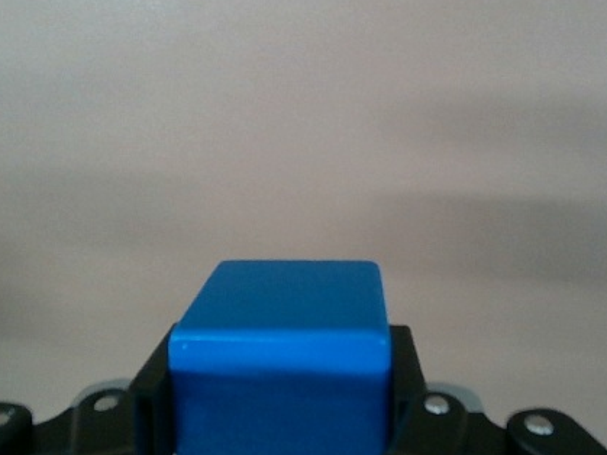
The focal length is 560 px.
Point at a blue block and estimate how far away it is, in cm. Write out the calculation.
Pixel: (280, 348)
Opposite edges: (173, 378), (388, 378)
Apparent size = 388 − 173 = 215 px
Physical size ≈ 4.9 cm
Distance = focal length × physical size ÷ apparent size = 560 × 4.9 ÷ 215 = 12.8 cm
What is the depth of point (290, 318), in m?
0.133
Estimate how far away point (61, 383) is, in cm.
43.8
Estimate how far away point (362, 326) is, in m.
0.128
